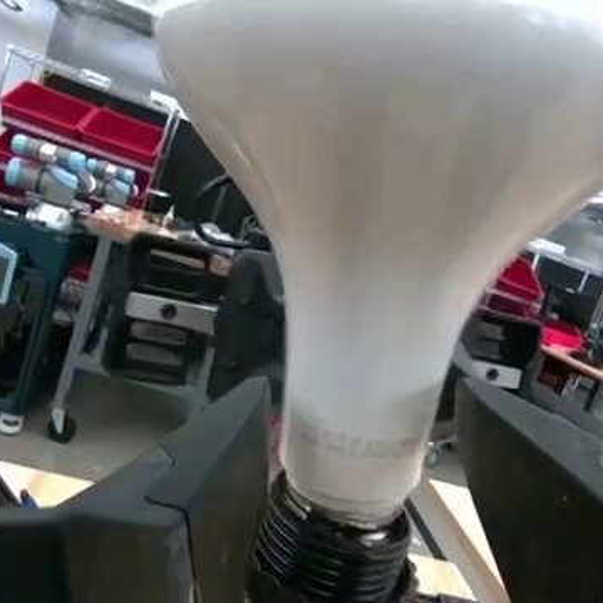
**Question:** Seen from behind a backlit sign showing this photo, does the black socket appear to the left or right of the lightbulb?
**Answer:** right

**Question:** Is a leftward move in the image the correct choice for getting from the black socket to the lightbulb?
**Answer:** no

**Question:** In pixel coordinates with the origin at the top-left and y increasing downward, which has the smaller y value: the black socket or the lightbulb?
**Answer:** the lightbulb

